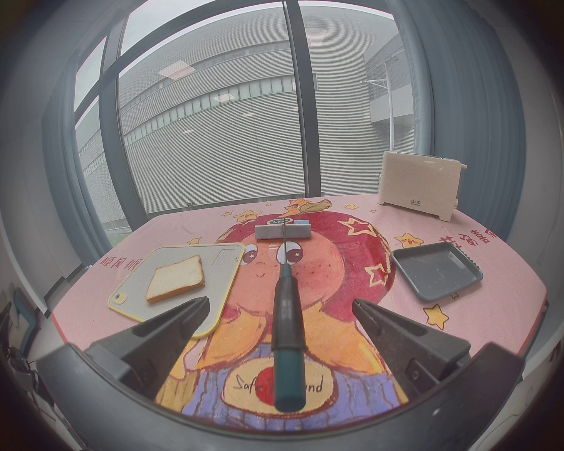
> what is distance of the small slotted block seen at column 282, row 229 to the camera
The camera is 12.0 inches from the small slotted block seen at column 282, row 229.
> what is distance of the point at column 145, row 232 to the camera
The camera is 17.3 inches from the point at column 145, row 232.
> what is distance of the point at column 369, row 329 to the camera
The camera is 2.9 inches from the point at column 369, row 329.
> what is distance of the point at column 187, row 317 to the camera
The camera is 2.6 inches from the point at column 187, row 317.
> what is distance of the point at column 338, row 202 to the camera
The camera is 18.3 inches from the point at column 338, row 202.
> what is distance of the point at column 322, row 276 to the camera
The camera is 8.4 inches from the point at column 322, row 276.
